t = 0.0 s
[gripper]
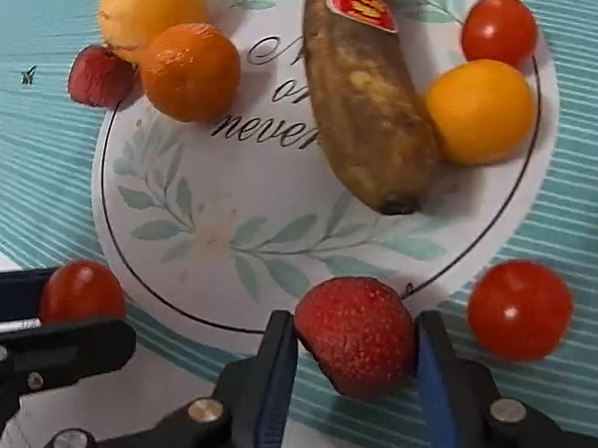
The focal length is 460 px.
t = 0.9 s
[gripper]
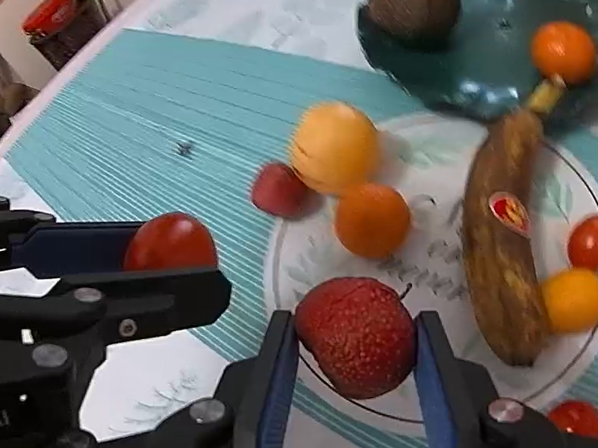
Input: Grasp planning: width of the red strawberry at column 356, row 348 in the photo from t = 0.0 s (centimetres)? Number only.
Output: 2.6
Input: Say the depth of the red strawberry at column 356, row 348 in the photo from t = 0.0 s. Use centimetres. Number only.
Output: 10.2
